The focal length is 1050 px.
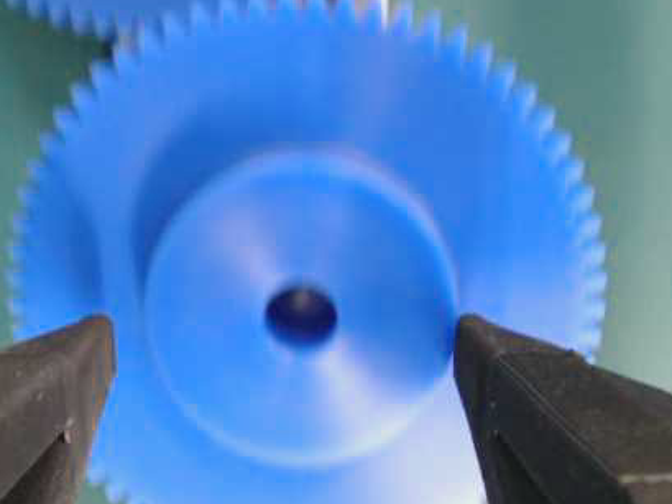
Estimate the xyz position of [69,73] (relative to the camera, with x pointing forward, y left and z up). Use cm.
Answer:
(25.1, 6.4, 4.3)

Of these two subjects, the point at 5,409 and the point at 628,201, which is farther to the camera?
the point at 628,201

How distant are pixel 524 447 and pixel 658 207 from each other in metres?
0.151

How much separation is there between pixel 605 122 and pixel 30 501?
0.171 m

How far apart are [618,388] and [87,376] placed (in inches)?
2.92

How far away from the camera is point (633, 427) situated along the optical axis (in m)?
0.105

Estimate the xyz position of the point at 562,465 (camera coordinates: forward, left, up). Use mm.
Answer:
(106, -23, -22)

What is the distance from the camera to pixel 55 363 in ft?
0.442

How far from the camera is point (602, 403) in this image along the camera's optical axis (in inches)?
4.46

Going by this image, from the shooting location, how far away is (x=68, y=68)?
0.251 metres

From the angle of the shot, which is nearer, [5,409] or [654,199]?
[5,409]

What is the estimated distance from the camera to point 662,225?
0.256m

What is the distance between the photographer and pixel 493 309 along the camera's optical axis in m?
0.165

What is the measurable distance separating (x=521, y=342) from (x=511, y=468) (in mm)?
17

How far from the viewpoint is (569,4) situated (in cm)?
25.0

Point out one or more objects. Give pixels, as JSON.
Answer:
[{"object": "gear", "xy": [294, 281]}]

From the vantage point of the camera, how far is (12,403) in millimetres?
120
